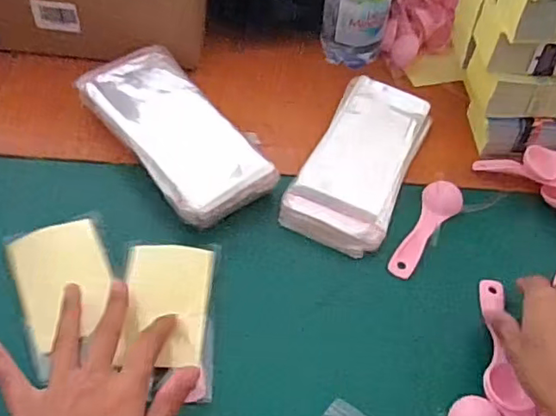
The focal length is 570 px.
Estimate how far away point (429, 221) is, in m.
0.48
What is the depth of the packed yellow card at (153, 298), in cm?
40.4
